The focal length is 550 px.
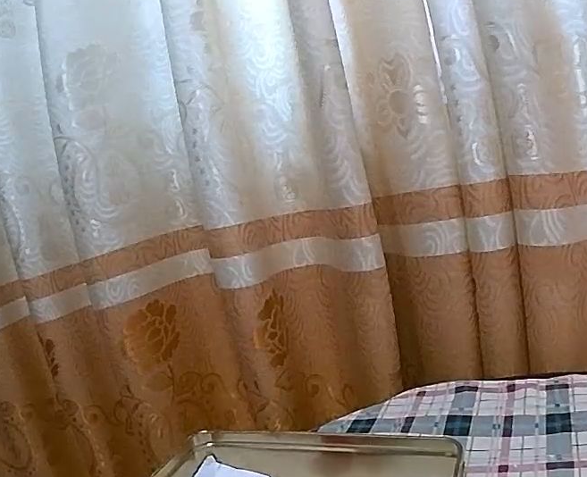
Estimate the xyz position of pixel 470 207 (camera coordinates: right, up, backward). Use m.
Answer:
(0.164, 0.033, -0.501)

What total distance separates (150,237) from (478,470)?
0.490 metres

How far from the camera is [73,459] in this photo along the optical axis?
859mm

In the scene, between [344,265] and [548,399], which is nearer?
[548,399]

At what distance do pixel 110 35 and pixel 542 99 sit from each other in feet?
1.680

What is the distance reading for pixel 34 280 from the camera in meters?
0.718

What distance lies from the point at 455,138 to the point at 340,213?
0.438ft

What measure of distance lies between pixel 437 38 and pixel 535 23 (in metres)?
0.092

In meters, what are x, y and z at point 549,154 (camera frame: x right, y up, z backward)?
(0.223, 0.086, -0.454)

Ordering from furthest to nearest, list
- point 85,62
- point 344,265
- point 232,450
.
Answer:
point 85,62
point 344,265
point 232,450

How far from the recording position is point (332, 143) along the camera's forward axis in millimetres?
529

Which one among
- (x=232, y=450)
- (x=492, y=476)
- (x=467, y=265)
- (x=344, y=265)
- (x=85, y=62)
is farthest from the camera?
(x=85, y=62)

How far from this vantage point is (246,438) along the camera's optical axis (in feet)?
1.226

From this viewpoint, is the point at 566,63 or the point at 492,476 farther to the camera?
the point at 566,63

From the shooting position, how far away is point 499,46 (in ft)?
1.472

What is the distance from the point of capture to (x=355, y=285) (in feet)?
1.824

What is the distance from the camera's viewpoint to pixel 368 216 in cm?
53.5

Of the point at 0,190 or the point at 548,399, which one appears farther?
the point at 0,190

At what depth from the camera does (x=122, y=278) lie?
0.665 m

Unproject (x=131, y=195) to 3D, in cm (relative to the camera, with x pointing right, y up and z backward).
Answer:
(-20.2, 6.1, -67.2)

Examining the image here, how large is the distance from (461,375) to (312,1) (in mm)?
410

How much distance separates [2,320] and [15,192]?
0.806ft

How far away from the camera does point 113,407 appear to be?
752mm
